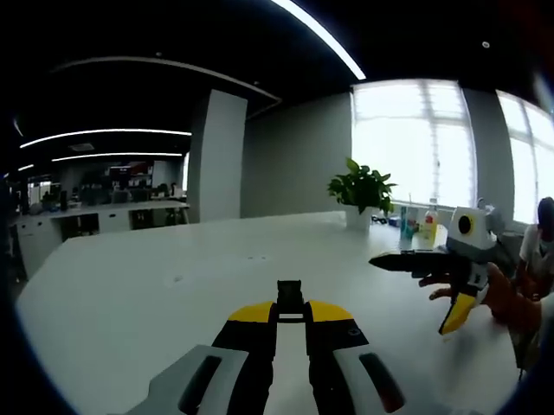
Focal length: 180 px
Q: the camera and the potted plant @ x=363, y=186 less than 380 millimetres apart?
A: no
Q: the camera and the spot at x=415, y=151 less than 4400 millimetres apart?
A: yes
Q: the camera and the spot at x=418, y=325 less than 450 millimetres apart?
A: yes
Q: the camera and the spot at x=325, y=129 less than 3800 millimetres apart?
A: yes
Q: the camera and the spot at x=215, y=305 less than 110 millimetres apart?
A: no
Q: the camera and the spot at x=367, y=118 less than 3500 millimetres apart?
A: yes
